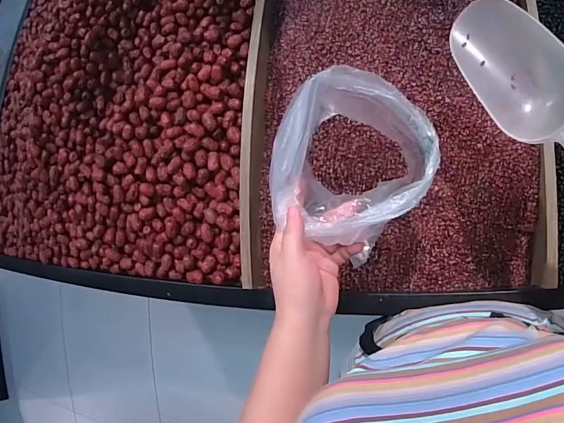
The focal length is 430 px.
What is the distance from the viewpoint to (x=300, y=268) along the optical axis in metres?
0.395

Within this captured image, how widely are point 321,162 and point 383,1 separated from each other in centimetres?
24.6

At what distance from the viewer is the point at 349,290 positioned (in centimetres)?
57.6

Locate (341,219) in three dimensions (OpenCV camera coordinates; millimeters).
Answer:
(58, 8, 413)

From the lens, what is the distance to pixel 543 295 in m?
0.479

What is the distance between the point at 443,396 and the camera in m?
0.253

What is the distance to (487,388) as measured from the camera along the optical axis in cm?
24.4

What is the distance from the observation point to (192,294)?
2.078 ft

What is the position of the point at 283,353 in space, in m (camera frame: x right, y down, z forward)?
(-0.004, 0.132, 0.387)

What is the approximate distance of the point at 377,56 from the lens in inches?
21.62

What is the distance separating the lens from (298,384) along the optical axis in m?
0.384

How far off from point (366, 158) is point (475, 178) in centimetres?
14.5

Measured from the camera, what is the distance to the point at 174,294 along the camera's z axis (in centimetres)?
64.4

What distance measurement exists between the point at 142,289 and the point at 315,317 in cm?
37.4

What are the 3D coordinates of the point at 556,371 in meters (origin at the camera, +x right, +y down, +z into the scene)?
(0.177, 0.116, 0.230)
